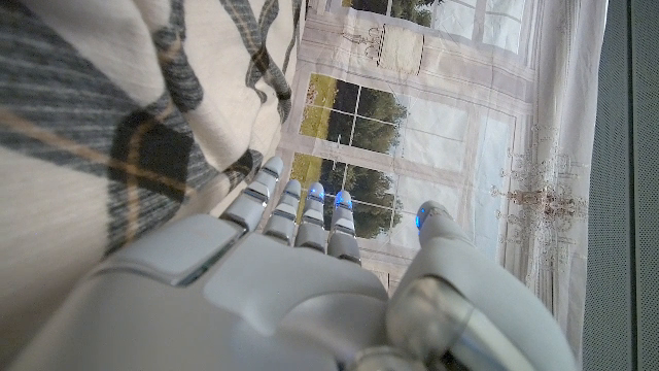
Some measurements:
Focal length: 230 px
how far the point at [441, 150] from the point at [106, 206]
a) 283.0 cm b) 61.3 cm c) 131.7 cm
b)
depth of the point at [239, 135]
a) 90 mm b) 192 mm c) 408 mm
b)
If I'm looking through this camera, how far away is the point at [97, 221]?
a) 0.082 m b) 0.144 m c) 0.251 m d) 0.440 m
a)
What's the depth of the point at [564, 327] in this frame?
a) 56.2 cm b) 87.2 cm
a)
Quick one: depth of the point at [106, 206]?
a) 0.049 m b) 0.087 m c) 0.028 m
b)
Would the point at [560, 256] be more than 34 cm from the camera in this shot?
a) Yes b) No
a)
